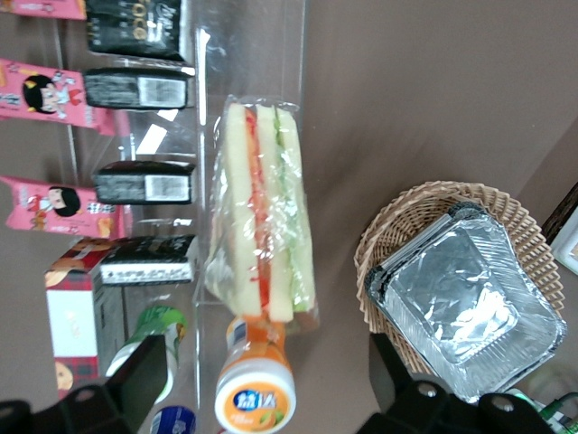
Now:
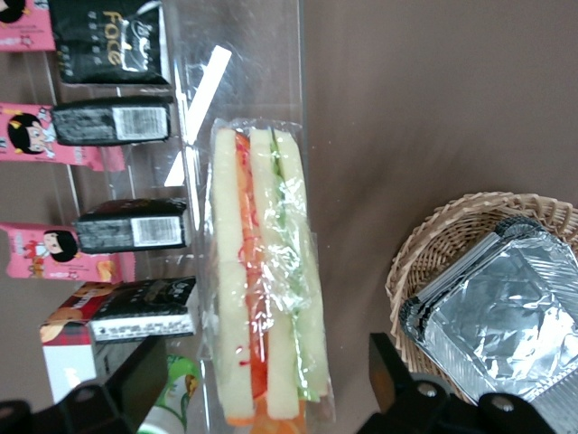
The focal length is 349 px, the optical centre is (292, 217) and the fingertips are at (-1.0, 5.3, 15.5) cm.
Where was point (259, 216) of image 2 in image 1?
[265, 175]
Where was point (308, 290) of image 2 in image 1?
[302, 232]
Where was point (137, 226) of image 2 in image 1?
[150, 182]
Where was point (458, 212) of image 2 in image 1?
[419, 194]
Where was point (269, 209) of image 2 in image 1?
[273, 170]
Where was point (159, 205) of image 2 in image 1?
[168, 167]
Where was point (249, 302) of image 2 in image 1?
[257, 236]
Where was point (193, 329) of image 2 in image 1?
[191, 277]
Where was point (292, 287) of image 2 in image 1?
[290, 228]
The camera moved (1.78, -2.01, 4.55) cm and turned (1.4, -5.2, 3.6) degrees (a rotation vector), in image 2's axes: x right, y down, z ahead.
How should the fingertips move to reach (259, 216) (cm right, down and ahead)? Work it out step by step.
Same point in image 1: (265, 175)
Lens distortion: small
With the camera's turn undone = (265, 175) rotated by (-1.4, 5.2, -3.6) degrees = (294, 185)
Shift in x = 294 - 259 = 35 px
Pixels from centre = 294 - 292 = 2 px
Depth = (focal length * move right - pixels from centre * move ahead) / shift = (349 * 1.78 - 2 * 4.55) / 35 = (621.22 - 9.1) / 35 = 612.12 / 35 = 17.5 cm
Right of the camera = (x - centre x) * depth / focal length = (259 - 292) * 17.5 / 349 = -1.7 cm
Down from the camera = (y - centre y) * depth / focal length = (216 - 217) * 17.5 / 349 = -0.1 cm
Offset = (right, down, depth) - fingertips = (-1.7, -0.1, 17.5) - (-1.0, 5.3, 15.5) = (-0.7, -5.4, 2.0) cm
If I closed now, would that point be between the fingertips? no
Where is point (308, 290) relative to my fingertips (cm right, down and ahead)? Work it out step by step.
Same point in image 1: (302, 232)
Lens distortion: small
With the camera's turn undone = (302, 232) rotated by (-1.4, 5.2, -3.6) degrees = (335, 239)
Shift in y = 239 - 290 = -51 px
Pixels from centre = 239 - 217 = 22 px
Depth = (focal length * move down - pixels from centre * move ahead) / shift = (349 * (-2.01) - 22 * 4.55) / (-51) = (-701.49 - 100.1) / (-51) = -801.59 / (-51) = 15.7 cm
Right of the camera = (x - centre x) * depth / focal length = (308 - 292) * 15.7 / 349 = 0.7 cm
Down from the camera = (y - centre y) * depth / focal length = (290 - 217) * 15.7 / 349 = 3.3 cm
Offset = (right, down, depth) - fingertips = (0.7, 3.3, 15.7) - (-1.0, 5.3, 15.5) = (1.7, -2.0, 0.2) cm
If I closed now, would that point be between the fingertips? no
